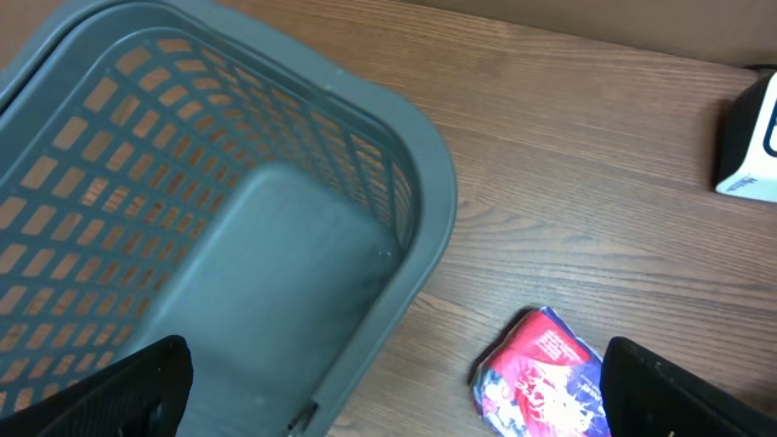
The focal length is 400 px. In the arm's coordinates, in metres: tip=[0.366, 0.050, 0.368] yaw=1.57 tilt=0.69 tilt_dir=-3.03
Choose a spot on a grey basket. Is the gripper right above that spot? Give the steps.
Grey basket: at (206, 155)
Going straight down, the gripper lands at: (419, 323)
Error right in the picture ≈ -0.220 m
Error up in the picture ≈ 0.172 m
Picture right, in the arm's axes = (cos(yaw), sin(yaw)) = (cos(1.57), sin(1.57)) = (0.001, 1.000)
Picture up, in the arm's axes = (-sin(yaw), cos(yaw)) = (-1.000, 0.001)
Move = error right · picture right + error up · picture up = -0.220 · (0.001, 1.000) + 0.172 · (-1.000, 0.001) = (-0.172, -0.220) m
Target = tip + move = (0.366, 0.050) + (-0.172, -0.220) = (0.194, -0.170) m
Length of the move = √((-0.172)² + (-0.220)²) = 0.279 m
Lined up (within 0.02 m)? 0.279 ≥ 0.02, so no
